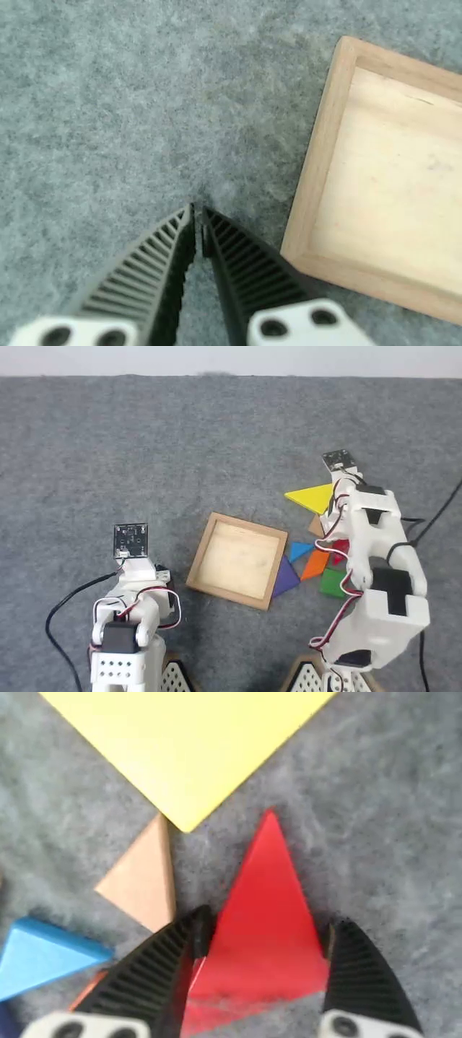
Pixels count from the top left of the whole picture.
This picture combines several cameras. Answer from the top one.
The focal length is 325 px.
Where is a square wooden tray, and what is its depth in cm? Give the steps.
Position in the image: (316, 163)
Edge pixels: (368, 295), (431, 65)
Size in the image = √((431 - 368)² + (295 - 65)²) = 238 px
True size ≈ 12.3 cm
Depth = focal length · true size / size in the image = 325 · 12.3 / 238 = 16.8 cm
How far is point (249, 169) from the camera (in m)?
0.17
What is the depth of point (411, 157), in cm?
17.2
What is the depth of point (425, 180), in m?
0.17
